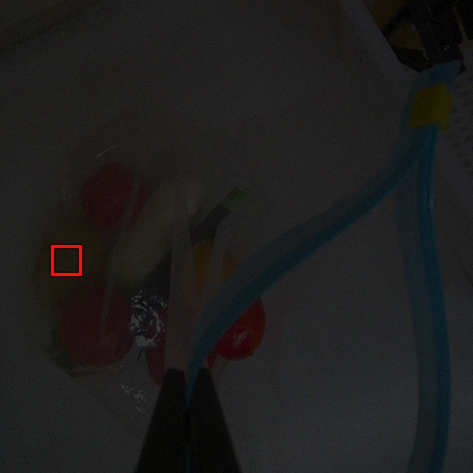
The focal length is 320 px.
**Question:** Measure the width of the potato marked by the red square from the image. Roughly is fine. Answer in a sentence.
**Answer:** The real width of the potato marked by the red square is roughly 8 centimetres.

